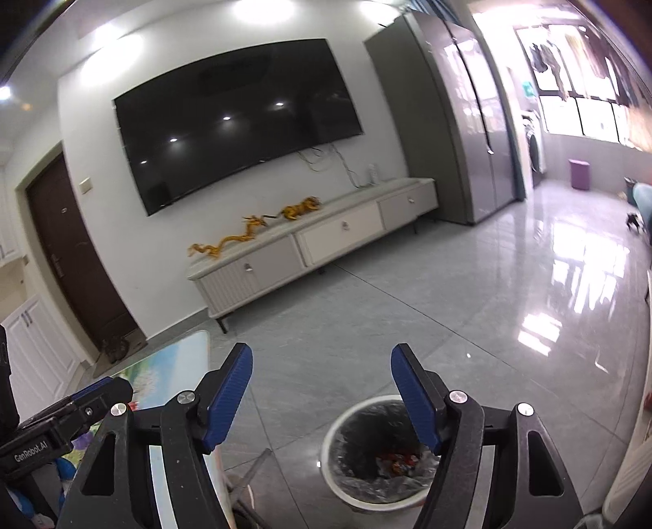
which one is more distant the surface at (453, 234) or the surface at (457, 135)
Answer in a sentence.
The surface at (453, 234) is farther.

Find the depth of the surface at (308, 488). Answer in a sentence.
I'd estimate 0.54 m.

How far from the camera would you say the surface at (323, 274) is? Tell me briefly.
About 1.67 m from the camera.

